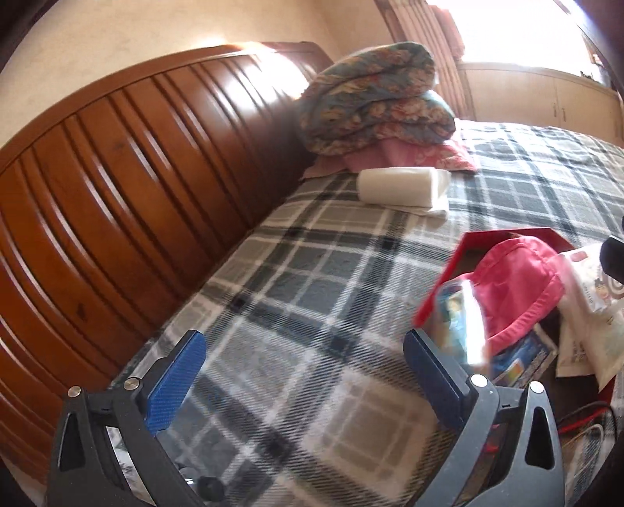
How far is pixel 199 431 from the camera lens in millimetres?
270

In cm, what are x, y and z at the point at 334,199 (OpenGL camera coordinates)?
(3.4, 11.4, -52.2)

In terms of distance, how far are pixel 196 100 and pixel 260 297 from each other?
42.7 cm

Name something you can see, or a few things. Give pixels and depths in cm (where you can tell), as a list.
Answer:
- pink cloth [519,281]: 21.2 cm
- red hexagonal box [441,281]
- white paper roll [402,187]: 42.1 cm
- blue snack packet [523,355]: 18.6 cm
- wooden headboard [117,187]: 38.5 cm
- swirl-cake packet [592,306]

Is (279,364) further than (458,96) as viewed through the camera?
No

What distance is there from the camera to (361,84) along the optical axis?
0.48 m

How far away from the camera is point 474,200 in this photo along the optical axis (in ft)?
1.27

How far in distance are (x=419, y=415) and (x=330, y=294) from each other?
7.33 inches

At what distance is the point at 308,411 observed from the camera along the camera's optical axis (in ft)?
0.84

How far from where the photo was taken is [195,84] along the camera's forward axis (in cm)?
48.0

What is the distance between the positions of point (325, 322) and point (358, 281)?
0.07m

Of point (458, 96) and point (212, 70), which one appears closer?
point (212, 70)

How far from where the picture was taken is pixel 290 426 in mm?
251

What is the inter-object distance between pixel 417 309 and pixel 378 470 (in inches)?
6.86

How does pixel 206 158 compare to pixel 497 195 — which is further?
pixel 206 158

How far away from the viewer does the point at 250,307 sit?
39.1cm

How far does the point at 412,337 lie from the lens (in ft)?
0.32

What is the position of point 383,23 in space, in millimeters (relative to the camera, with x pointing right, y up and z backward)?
(385, 1340, -1145)
